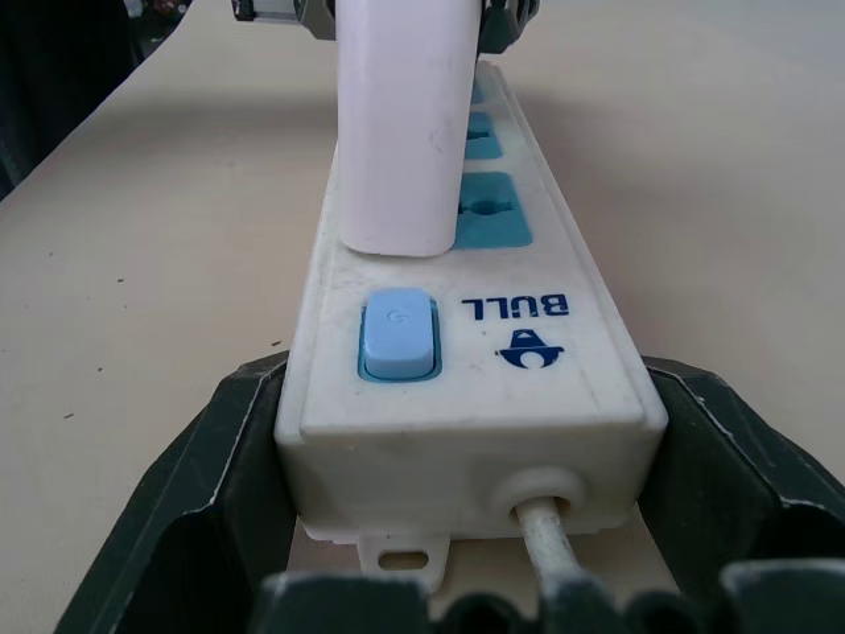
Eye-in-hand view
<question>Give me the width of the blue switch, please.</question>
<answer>1.2 cm</answer>
